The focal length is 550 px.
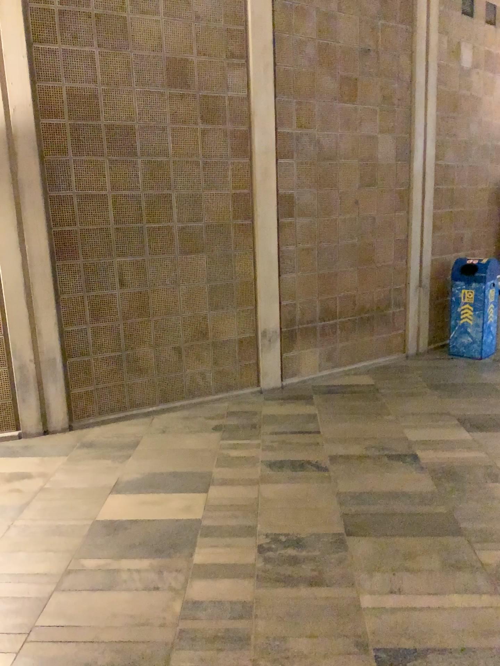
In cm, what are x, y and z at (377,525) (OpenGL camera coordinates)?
(67, -104, -288)

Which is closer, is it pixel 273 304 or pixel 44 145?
pixel 44 145

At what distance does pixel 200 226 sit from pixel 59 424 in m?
1.95

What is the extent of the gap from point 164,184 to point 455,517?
3.15 meters

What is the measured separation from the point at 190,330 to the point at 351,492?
208 centimetres

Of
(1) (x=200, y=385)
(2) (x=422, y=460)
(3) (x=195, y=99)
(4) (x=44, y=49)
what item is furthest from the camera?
(1) (x=200, y=385)

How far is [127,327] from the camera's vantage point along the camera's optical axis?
4.49m

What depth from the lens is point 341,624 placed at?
2225 millimetres

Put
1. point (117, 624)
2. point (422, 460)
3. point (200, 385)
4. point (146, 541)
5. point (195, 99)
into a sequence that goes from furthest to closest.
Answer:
point (200, 385) → point (195, 99) → point (422, 460) → point (146, 541) → point (117, 624)

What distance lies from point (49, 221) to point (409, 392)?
10.8 feet

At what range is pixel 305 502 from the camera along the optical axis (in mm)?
3162

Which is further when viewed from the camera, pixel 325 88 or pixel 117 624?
pixel 325 88

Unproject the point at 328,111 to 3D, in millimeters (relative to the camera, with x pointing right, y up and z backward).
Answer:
(715, 1931, -4984)

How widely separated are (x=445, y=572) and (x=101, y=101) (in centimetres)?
377

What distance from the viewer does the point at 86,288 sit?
4.29 m

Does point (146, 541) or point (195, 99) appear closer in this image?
point (146, 541)

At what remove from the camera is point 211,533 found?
114 inches

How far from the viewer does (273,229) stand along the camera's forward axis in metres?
4.89

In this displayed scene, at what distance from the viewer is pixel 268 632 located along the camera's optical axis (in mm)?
2203

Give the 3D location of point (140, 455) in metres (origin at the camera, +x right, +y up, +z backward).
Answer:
(-0.76, -0.91, -3.87)

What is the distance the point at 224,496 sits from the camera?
3.26m

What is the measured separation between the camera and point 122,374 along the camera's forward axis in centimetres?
455

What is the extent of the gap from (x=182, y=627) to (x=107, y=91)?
11.8ft
